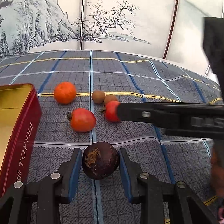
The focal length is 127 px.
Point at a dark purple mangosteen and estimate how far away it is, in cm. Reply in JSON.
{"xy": [100, 163], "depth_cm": 10.7}
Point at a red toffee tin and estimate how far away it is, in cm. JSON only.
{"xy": [18, 144], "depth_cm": 10.7}
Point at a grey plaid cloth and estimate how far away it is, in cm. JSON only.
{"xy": [121, 78], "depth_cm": 29.5}
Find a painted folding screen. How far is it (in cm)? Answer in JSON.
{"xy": [101, 21], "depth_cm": 48.9}
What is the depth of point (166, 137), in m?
0.176
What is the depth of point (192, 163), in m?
0.143
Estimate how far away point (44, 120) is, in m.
0.180
